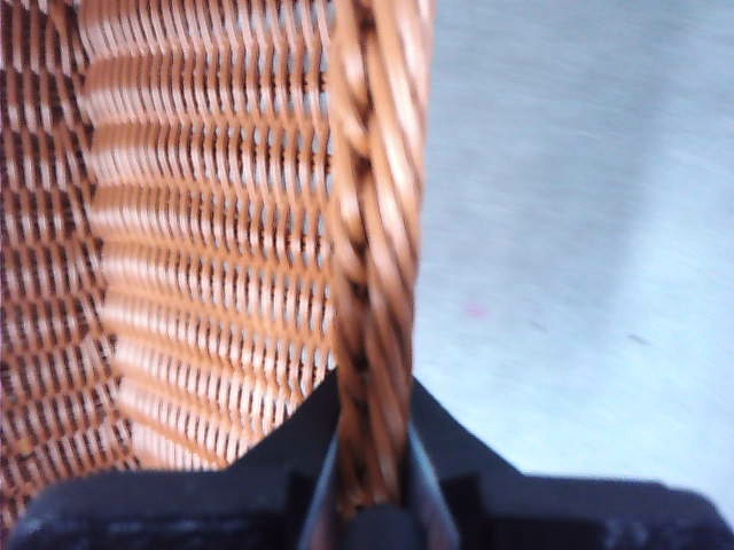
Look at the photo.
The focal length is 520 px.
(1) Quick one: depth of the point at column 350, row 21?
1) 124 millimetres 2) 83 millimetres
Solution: 2) 83 millimetres
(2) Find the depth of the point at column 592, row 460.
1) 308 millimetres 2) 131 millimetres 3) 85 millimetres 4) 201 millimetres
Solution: 1) 308 millimetres
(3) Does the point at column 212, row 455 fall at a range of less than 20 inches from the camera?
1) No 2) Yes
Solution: 2) Yes
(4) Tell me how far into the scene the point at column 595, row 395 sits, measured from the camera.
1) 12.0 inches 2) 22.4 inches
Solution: 1) 12.0 inches
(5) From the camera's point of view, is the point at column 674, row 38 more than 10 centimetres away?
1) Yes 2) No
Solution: 1) Yes
